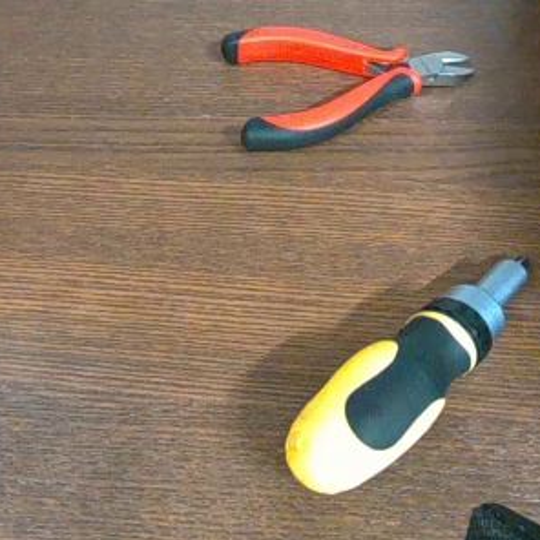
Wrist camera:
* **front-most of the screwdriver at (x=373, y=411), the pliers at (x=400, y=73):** screwdriver
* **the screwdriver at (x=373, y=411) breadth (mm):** 24
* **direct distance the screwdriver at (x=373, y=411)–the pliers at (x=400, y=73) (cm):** 16
